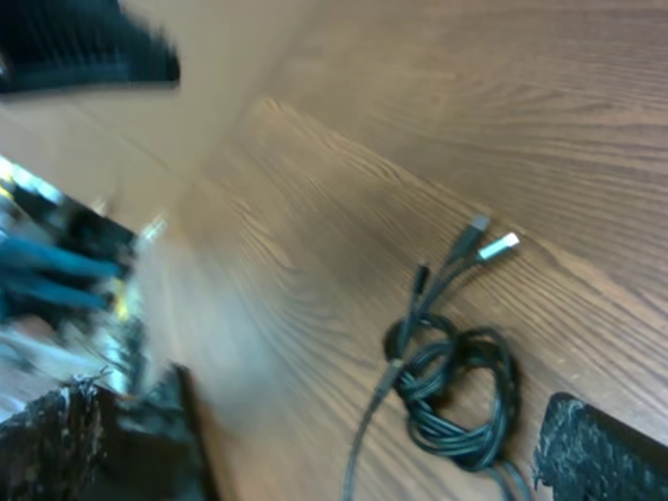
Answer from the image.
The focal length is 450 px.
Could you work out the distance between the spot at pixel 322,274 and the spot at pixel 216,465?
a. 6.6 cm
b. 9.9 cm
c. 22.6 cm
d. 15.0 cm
c. 22.6 cm
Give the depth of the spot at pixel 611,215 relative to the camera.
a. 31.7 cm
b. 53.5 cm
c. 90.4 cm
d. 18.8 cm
a. 31.7 cm
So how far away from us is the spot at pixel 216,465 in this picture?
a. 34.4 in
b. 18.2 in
b. 18.2 in
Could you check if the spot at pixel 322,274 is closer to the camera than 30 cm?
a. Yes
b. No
b. No
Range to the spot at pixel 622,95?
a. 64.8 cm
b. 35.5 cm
b. 35.5 cm
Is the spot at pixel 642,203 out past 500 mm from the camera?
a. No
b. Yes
a. No
